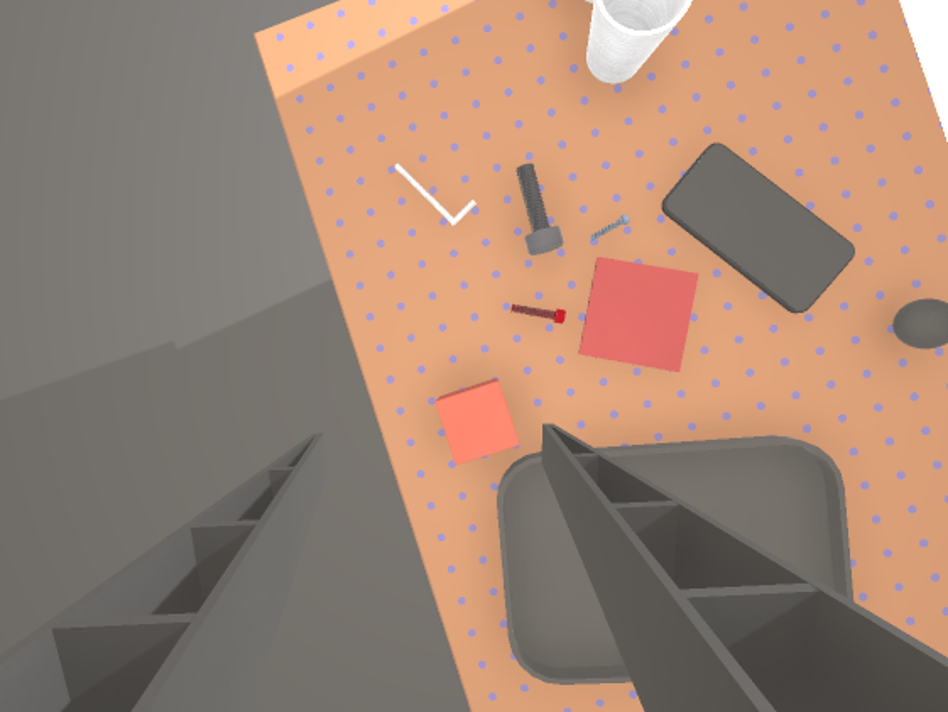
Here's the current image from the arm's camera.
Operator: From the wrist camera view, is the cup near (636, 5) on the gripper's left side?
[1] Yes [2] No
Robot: 2
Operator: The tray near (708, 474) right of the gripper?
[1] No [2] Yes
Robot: 2
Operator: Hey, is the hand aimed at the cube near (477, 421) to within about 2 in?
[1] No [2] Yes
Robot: 1
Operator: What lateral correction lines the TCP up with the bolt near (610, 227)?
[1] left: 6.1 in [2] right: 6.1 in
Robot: 2
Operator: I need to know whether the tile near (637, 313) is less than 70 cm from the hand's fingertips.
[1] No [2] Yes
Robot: 2
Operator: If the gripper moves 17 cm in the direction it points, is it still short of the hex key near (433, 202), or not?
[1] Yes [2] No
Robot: 1
